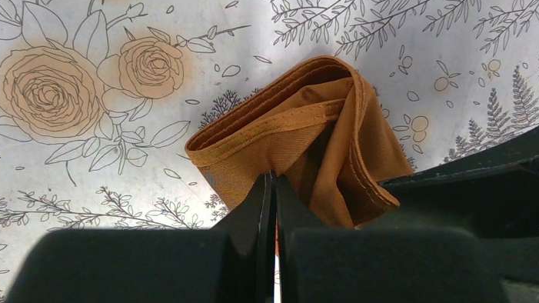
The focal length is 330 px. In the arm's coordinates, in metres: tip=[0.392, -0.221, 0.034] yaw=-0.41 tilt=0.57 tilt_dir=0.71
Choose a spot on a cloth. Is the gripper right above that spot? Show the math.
Cloth: pixel (307, 131)
Where the gripper would land: (263, 158)
Gap right in the image: about 0.014 m
Gap up in the image: about 0.021 m
Image right, in the arm's axes = (cos(yaw), sin(yaw)) = (cos(-0.41), sin(-0.41)) = (0.917, -0.399)
Image up, in the arm's axes = (-sin(yaw), cos(yaw)) = (0.399, 0.917)
Move = gap right * image right + gap up * image up = 0.014 * (0.917, -0.399) + 0.021 * (0.399, 0.917) = (0.021, 0.014) m
Goal = tip + move = (0.392, -0.221) + (0.021, 0.014) = (0.413, -0.207) m
Distance to move = sqrt(0.021^2 + 0.014^2) = 0.025 m
Lined up (within 0.02 m)? 0.025 >= 0.02, so no
